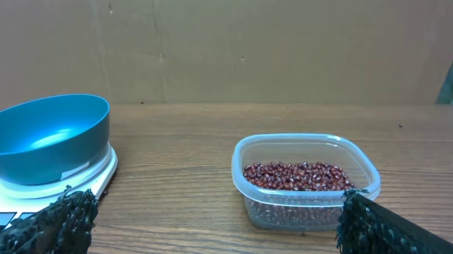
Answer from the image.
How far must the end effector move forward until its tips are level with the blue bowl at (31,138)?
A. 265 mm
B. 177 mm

A

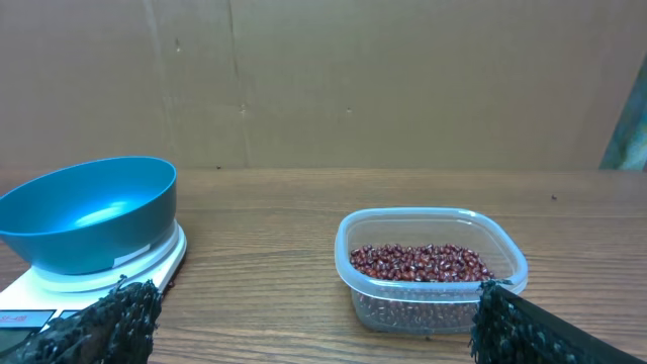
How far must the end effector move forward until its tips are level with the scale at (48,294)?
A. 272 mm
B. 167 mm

B

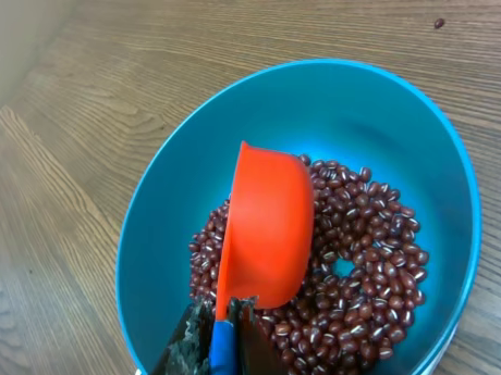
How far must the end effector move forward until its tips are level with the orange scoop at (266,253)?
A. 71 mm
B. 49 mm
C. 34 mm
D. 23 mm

D

